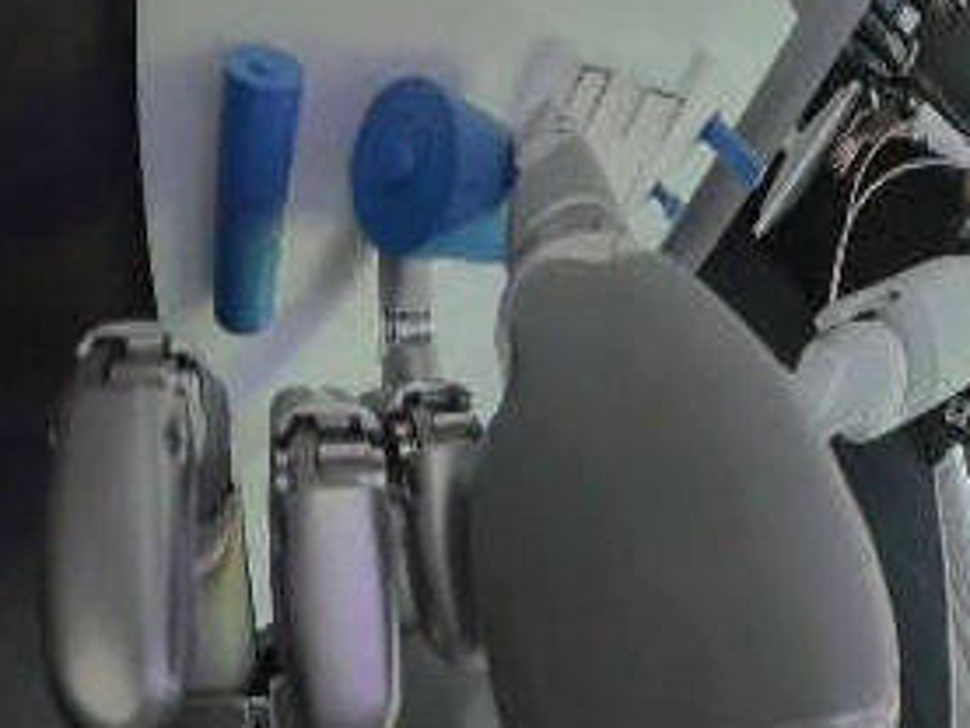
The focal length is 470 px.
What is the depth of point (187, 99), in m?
0.07
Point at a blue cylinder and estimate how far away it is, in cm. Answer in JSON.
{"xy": [260, 82], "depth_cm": 6.7}
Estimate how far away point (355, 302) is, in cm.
14.7
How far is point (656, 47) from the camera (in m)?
0.17
